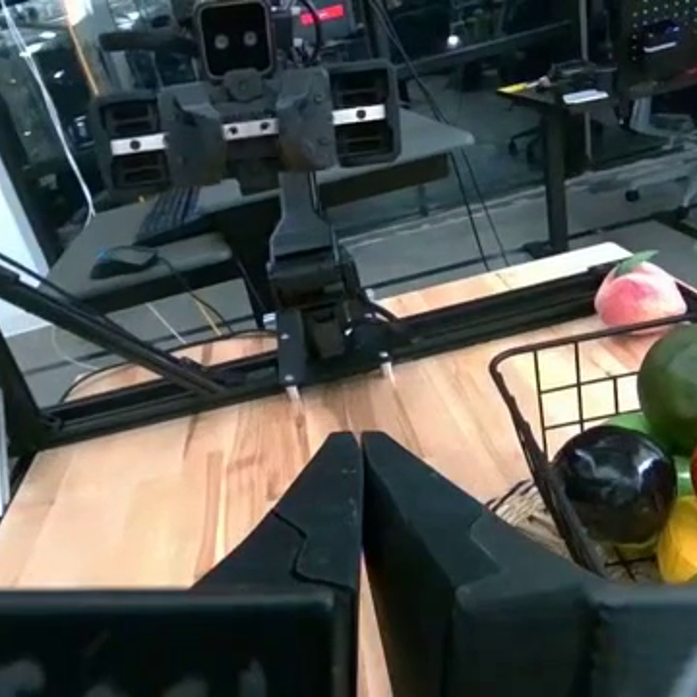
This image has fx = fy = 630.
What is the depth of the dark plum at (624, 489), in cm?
31.5
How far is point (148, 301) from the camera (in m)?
1.031
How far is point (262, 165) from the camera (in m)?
0.387
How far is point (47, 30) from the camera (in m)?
3.307
